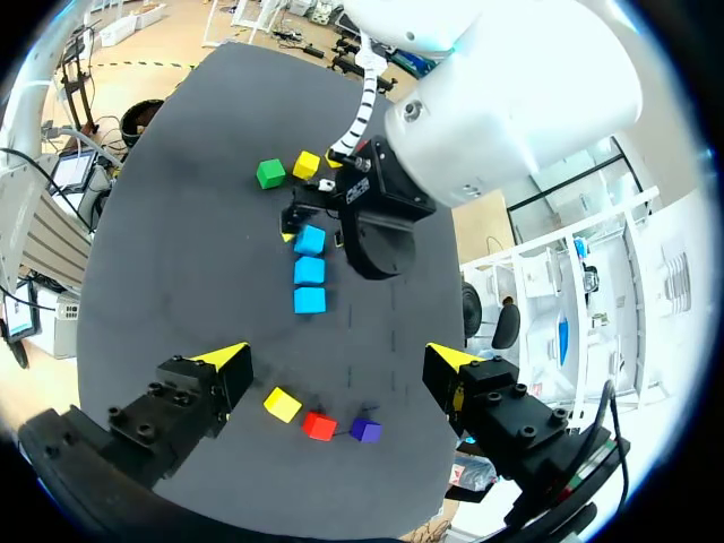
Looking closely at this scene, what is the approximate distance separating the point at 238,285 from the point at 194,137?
24.7 centimetres

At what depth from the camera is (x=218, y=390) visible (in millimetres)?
69

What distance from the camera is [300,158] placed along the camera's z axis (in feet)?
1.10

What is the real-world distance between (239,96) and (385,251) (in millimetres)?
415

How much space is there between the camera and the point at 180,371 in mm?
60

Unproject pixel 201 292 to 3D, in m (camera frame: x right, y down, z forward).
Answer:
(-0.171, 0.036, 0.249)

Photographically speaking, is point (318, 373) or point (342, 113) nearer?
point (318, 373)

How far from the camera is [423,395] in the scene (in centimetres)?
37.5

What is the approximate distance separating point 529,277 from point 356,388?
143.7cm

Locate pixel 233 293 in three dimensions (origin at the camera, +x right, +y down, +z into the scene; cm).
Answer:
(-13.6, 3.8, 26.9)

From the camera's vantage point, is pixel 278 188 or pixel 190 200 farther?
pixel 278 188

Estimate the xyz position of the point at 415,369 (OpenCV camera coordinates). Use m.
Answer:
(0.126, 0.189, 0.379)

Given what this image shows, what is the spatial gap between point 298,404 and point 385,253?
0.20 meters

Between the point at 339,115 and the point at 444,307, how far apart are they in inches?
18.34

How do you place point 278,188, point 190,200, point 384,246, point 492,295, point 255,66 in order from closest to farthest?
1. point 384,246
2. point 190,200
3. point 278,188
4. point 255,66
5. point 492,295

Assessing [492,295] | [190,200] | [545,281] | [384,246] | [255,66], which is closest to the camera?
[384,246]

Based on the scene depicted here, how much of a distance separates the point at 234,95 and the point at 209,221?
0.27m

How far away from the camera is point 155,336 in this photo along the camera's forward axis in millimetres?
204

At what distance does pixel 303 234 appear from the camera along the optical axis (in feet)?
1.00

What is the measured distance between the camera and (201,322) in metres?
0.24

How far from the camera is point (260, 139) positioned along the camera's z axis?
0.34 meters

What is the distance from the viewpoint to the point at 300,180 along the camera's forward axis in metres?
0.36

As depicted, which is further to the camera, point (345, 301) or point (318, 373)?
point (345, 301)
